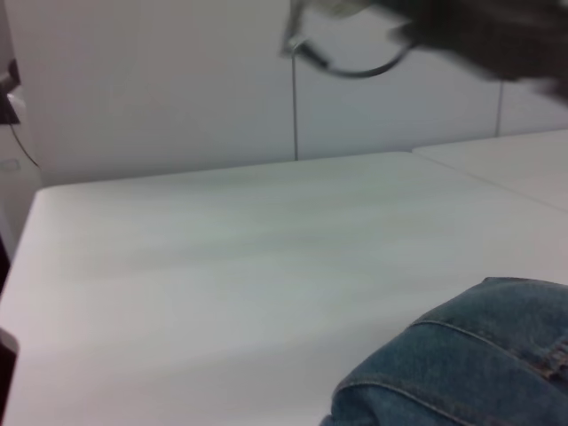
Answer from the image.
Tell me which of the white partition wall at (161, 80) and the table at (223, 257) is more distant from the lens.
The white partition wall is the farther one.
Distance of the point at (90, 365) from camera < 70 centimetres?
yes
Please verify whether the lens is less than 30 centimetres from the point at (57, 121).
no
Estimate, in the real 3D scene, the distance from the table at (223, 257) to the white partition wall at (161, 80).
About 35.2 centimetres, straight-line.
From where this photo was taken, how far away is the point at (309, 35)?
79.0 centimetres.
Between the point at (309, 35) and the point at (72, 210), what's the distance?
Approximately 41.1 centimetres.
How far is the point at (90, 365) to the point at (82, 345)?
I'd say 2.7 centimetres.
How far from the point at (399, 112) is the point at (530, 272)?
Just about 46.5 centimetres.
